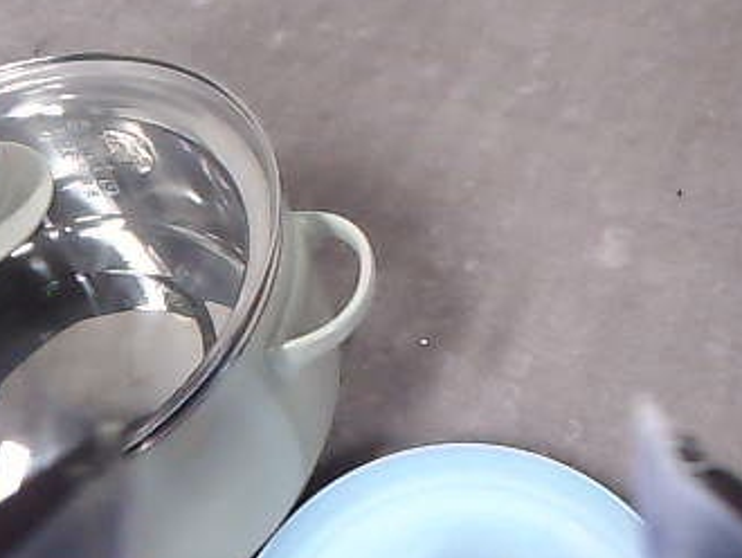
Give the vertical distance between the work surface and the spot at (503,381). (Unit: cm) Roughly 0.0 cm
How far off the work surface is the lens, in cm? Roughly 43.6 cm
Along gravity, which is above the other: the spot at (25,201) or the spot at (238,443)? The spot at (25,201)
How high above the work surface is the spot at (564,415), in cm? Roughly 0.0 cm
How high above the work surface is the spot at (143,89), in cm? Roughly 13.7 cm
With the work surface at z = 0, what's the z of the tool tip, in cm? Roughly 31.5 cm
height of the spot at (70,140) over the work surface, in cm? Roughly 11.0 cm
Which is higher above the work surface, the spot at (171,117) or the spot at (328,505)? The spot at (171,117)
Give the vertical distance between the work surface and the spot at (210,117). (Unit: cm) Roughly 13.7 cm
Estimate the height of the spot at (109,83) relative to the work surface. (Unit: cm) Roughly 13.8 cm
